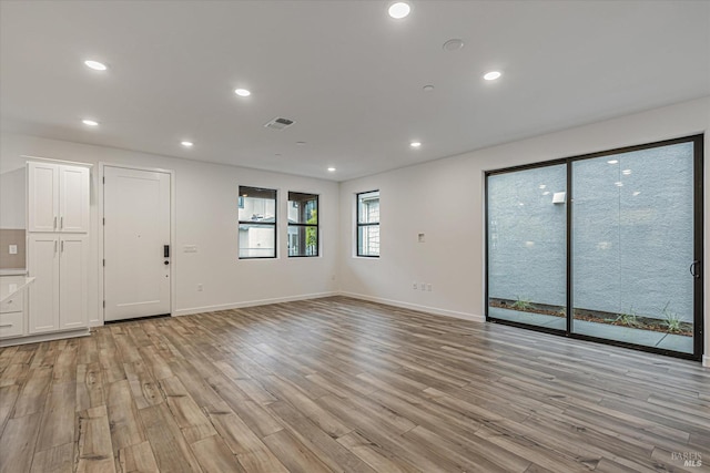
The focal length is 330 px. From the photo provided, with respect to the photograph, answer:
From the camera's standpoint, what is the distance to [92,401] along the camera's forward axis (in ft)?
8.61

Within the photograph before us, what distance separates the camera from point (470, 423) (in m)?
2.28

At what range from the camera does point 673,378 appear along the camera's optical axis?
3.04 meters

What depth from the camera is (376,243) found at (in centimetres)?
726

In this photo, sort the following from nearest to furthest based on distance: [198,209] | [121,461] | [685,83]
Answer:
1. [121,461]
2. [685,83]
3. [198,209]

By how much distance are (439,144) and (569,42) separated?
261 cm

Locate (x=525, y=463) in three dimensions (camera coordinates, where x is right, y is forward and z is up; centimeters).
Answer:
(96, 187, -128)

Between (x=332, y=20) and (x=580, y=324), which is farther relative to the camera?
(x=580, y=324)

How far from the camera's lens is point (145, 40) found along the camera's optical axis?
2.39 m

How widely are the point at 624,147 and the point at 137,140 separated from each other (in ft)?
21.0

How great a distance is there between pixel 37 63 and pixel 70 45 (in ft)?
1.77

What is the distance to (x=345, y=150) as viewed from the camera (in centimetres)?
528

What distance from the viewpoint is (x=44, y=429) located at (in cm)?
223

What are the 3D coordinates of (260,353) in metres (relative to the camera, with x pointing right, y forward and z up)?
(-1.07, 3.76, -1.33)

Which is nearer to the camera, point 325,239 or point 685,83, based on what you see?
point 685,83

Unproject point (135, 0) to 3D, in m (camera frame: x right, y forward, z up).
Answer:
(-1.31, 1.99, 1.42)

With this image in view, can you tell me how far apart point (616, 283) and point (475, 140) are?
2.55 meters

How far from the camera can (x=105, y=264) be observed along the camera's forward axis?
512 centimetres

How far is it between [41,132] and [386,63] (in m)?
4.74

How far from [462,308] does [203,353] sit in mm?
3898

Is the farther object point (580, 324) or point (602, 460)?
point (580, 324)

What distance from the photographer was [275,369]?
3299mm

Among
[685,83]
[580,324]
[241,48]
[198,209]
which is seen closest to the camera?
[241,48]
